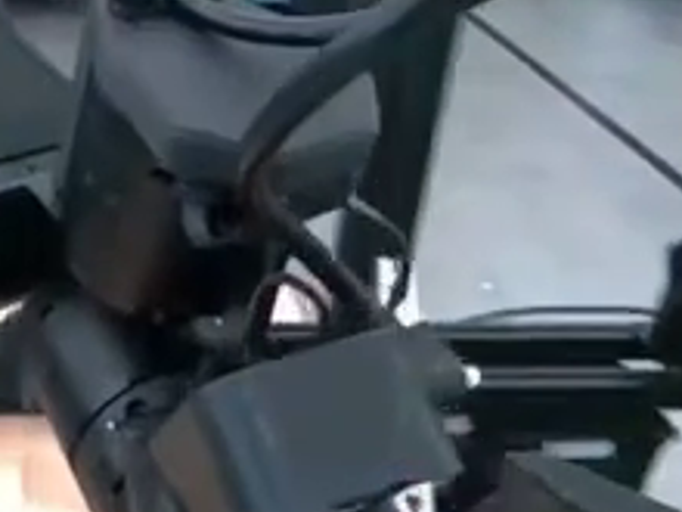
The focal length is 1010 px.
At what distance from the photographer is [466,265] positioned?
107.65 inches

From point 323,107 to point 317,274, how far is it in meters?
0.038

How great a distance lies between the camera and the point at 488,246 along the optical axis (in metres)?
2.850

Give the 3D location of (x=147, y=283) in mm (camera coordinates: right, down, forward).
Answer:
(-48, 7, 244)

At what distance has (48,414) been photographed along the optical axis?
270 millimetres

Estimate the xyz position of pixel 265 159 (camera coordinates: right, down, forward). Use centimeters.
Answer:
(-1.8, -2.1, 22.4)

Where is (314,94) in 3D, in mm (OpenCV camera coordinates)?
(-7, -33, 215)

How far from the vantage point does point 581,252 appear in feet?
9.516

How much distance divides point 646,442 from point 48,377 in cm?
50.5

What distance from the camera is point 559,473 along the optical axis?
0.102 meters

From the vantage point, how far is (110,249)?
0.243 meters

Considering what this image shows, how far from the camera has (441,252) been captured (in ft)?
9.083

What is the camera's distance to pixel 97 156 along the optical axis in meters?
0.233

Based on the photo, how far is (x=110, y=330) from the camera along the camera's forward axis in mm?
264
